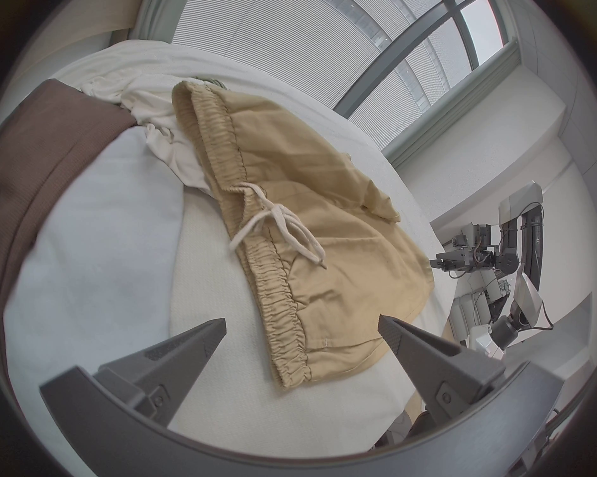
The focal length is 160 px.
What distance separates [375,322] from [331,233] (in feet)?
0.45

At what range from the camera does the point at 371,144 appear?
1.08 m

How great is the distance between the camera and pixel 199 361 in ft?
0.20

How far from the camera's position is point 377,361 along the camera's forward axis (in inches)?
6.54

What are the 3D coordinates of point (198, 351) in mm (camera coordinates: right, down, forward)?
(-47, 54, 61)

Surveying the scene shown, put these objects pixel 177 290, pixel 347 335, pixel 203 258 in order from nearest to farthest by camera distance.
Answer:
1. pixel 177 290
2. pixel 203 258
3. pixel 347 335

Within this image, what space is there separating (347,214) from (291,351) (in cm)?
17.9

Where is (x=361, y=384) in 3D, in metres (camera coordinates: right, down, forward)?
(0.070, 0.163, 0.138)

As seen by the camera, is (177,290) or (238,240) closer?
(177,290)

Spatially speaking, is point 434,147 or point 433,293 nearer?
point 433,293

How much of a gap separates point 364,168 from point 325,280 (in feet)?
1.61

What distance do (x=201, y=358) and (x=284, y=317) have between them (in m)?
0.07

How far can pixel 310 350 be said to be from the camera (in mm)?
120

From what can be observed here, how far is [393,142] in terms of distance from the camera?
1439mm

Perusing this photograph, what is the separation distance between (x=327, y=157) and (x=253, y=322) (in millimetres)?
182

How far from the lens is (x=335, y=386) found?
0.408 ft

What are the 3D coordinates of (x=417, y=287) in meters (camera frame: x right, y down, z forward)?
(0.276, 0.112, 0.320)

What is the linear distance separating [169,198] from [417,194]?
221.0 centimetres

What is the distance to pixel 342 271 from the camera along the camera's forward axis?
0.21 m

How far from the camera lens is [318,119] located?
21.93 inches

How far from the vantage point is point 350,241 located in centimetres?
23.0

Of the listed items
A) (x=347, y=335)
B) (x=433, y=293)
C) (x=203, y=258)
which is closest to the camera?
(x=203, y=258)

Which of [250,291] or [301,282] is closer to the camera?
[250,291]
